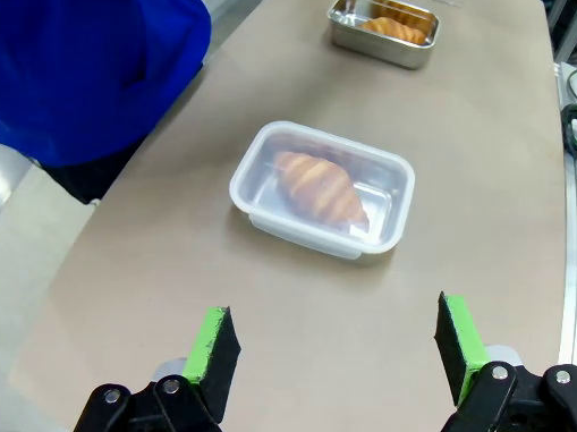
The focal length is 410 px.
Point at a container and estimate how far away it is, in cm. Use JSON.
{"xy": [379, 176], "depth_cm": 50.3}
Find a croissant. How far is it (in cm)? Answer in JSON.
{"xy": [319, 187], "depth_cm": 47.2}
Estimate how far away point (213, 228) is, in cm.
46.9
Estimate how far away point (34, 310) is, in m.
1.210
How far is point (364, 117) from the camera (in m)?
0.593
